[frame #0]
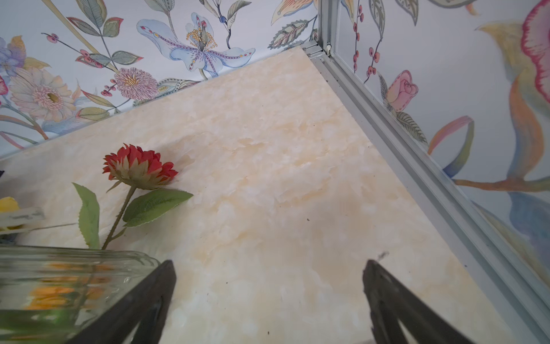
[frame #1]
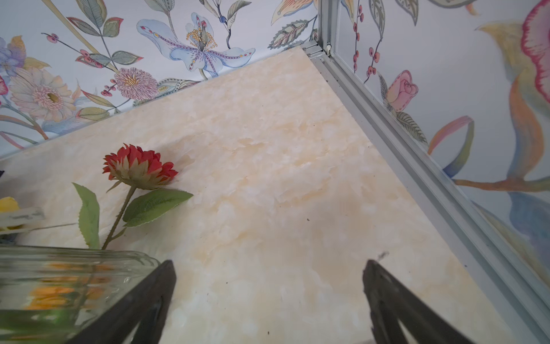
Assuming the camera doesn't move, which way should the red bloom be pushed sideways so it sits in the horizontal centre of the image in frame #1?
Right

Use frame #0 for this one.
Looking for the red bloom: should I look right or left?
Left

